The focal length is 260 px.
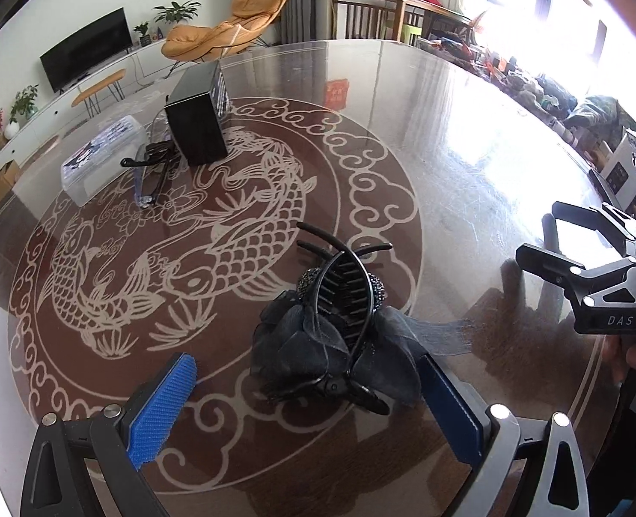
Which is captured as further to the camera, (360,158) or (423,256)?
(360,158)

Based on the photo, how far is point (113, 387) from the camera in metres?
0.10

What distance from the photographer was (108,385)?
95mm

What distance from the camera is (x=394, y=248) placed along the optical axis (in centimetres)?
14.6

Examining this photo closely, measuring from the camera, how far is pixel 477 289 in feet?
0.44

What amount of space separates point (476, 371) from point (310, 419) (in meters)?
0.09

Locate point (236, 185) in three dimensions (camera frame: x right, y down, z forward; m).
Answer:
(-0.055, -0.051, 0.169)

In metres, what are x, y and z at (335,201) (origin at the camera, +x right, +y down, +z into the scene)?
(0.011, -0.035, 0.163)

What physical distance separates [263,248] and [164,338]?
72 mm

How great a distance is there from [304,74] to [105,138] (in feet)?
0.83

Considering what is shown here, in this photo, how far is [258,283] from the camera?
13.1cm

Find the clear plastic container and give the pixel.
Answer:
(101,158)

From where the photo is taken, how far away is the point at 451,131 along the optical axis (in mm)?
230

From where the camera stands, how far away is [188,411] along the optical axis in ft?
0.31

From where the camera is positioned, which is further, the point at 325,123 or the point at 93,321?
the point at 325,123

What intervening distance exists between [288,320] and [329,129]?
0.18 m

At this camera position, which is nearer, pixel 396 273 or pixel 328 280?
pixel 328 280

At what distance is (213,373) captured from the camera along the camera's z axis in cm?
10.6
